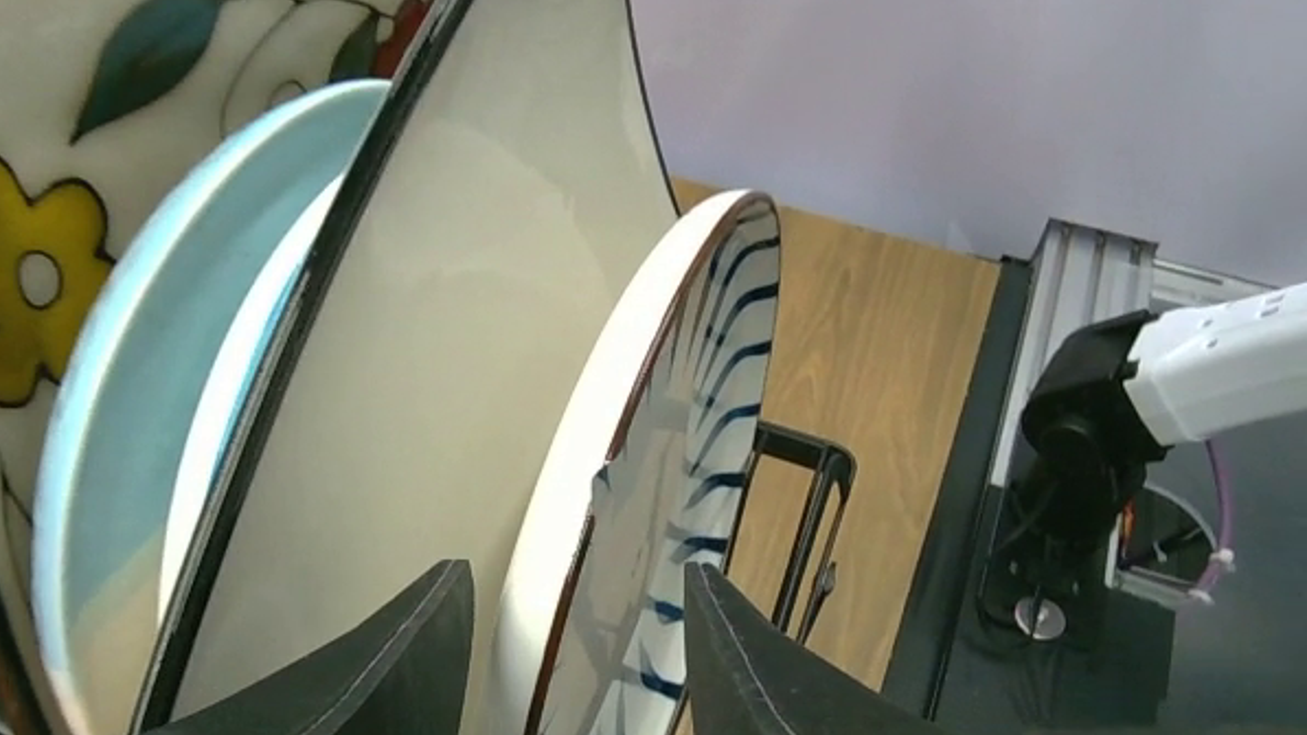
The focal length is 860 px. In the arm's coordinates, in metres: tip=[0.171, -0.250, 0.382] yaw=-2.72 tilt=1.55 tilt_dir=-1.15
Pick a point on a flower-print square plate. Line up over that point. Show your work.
Flower-print square plate: at (75, 66)
Spot straight below the gripper: (574, 579)
Gap right in the picture ~ -0.095 m
Gap up in the picture ~ 0.082 m
Picture right, in the arm's axes = (cos(yaw), sin(yaw)) = (cos(-2.72), sin(-2.72)) = (-0.912, -0.409)
Picture up, in the arm's axes = (-sin(yaw), cos(yaw)) = (0.409, -0.912)
Move = gap right * picture right + gap up * picture up = -0.095 * (-0.912, -0.409) + 0.082 * (0.409, -0.912) = (0.120, -0.036) m
Goal = tip + move = (0.171, -0.250) + (0.120, -0.036) = (0.291, -0.286) m
Distance to move = sqrt(0.120**2 + (-0.036)**2) = 0.125 m
Lined up to begin with (within 0.02 m)? 0.125 >= 0.02, so no
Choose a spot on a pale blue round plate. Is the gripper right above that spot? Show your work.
Pale blue round plate: at (174, 295)
Spot straight below the gripper: (574, 579)
Gap right in the picture ~ -0.076 m
Gap up in the picture ~ 0.048 m
Picture right, in the arm's axes = (cos(yaw), sin(yaw)) = (cos(-2.72), sin(-2.72)) = (-0.912, -0.409)
Picture up, in the arm's axes = (-sin(yaw), cos(yaw)) = (0.409, -0.912)
Move = gap right * picture right + gap up * picture up = -0.076 * (-0.912, -0.409) + 0.048 * (0.409, -0.912) = (0.089, -0.013) m
Goal = tip + move = (0.171, -0.250) + (0.089, -0.013) = (0.260, -0.263) m
Distance to move = sqrt(0.089**2 + (-0.013)**2) = 0.090 m
Lined up (within 0.02 m)? 0.090 >= 0.02, so no
